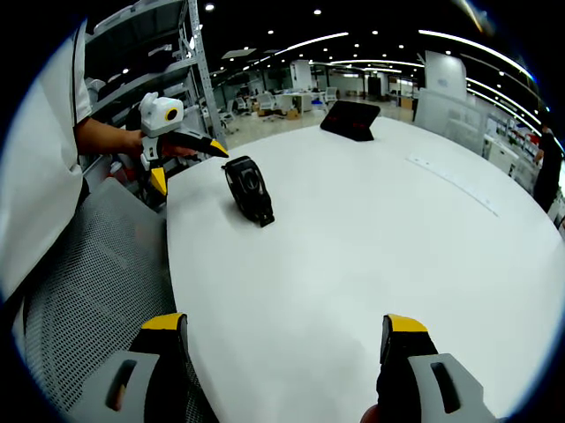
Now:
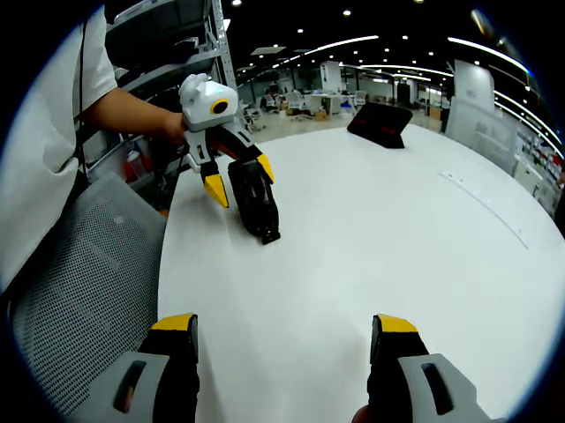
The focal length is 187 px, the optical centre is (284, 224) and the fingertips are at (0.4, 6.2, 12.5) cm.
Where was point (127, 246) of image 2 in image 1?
[133, 245]
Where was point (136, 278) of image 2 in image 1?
[144, 273]
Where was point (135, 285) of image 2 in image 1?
[144, 280]
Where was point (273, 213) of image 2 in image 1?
[267, 201]
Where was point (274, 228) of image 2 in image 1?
[269, 213]
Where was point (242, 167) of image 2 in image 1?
[238, 164]
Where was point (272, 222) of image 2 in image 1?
[267, 208]
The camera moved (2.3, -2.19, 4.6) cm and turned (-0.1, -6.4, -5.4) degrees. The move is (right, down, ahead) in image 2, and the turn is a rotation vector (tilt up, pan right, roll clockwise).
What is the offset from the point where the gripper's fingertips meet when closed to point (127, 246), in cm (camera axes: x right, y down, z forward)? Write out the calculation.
Match in image 1: (133, 245)
Lens distortion: too large to triangulate
Depth ≈ 21.2 cm
Right of the camera ≈ -24.2 cm
Down from the camera ≈ 3.4 cm
From the fingertips = (right, down, depth) - fingertips = (-24.2, 3.4, 21.2) - (0.4, 6.2, 12.5) = (-24.6, -2.8, 8.7) cm
Between the fingers? no
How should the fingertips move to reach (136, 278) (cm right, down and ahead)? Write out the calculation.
Match in image 1: (144, 273)
Lens distortion: too large to triangulate
Depth ≈ 19.8 cm
Right of the camera ≈ -21.3 cm
Down from the camera ≈ 7.9 cm
From the fingertips = (right, down, depth) - fingertips = (-21.3, 7.9, 19.8) - (0.4, 6.2, 12.5) = (-21.7, 1.7, 7.3) cm
Between the fingers? no
